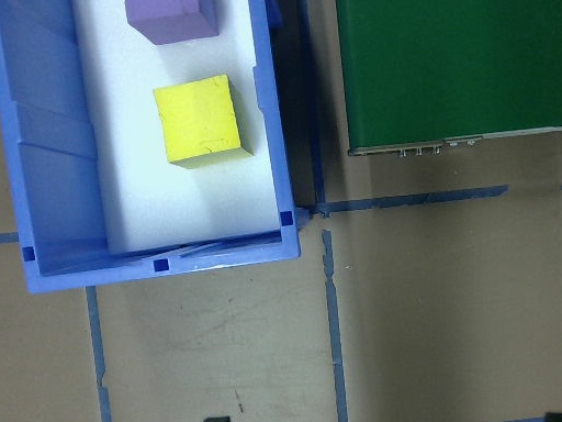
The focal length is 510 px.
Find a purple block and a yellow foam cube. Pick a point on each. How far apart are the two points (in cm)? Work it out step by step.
Purple block: at (169, 10), depth ≈ 41.1 cm
Yellow foam cube: at (195, 111), depth ≈ 41.3 cm
Gap across the image ≈ 8.4 cm
Depth gap = 41.3 - 41.1 = 0.2 cm
Straight-line distance = √(gap across the image² + depth gap²) = √(8.4² + 0.2²) = 8.4 cm
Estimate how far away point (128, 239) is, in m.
0.47
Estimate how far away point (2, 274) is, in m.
0.51
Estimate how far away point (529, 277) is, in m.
0.50
